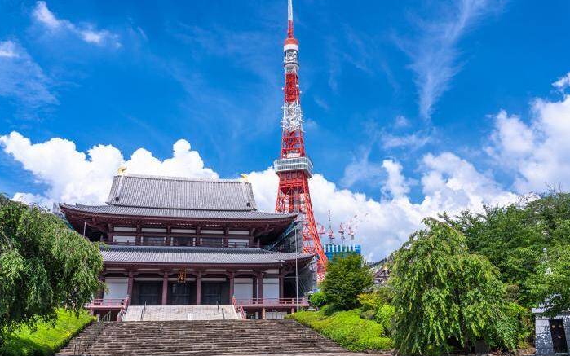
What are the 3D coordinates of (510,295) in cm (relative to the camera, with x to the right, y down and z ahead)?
(1060, 553, 2137)

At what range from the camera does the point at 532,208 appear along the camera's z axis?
32.8 m

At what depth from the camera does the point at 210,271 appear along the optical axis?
38.1 m

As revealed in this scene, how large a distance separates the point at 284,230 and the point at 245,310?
11.8 meters

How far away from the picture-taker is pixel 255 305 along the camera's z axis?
119 ft

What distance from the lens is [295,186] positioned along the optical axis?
242ft

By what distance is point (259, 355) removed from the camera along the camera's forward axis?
23118 mm

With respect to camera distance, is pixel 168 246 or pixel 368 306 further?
pixel 168 246

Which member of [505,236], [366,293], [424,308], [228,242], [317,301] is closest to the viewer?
[424,308]

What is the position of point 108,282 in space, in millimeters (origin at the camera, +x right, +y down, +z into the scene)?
(-14031, 8279, 36496)

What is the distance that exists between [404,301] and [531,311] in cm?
729

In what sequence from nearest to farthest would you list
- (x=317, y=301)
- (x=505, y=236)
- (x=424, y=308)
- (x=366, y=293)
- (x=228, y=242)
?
1. (x=424, y=308)
2. (x=505, y=236)
3. (x=366, y=293)
4. (x=317, y=301)
5. (x=228, y=242)

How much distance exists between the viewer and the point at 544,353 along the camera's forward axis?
20.2m

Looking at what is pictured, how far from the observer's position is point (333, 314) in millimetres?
29625

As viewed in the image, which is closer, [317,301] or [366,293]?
[366,293]

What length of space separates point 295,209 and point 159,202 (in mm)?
31445

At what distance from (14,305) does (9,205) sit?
10.9 feet

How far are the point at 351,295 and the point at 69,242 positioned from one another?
58.8 feet

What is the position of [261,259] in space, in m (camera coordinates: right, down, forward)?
(-1.96, 6.77, 37.99)

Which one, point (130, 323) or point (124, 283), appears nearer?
point (130, 323)

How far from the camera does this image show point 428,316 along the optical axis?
1805 centimetres

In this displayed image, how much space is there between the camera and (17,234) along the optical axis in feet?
50.7

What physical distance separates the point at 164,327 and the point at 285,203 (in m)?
46.9
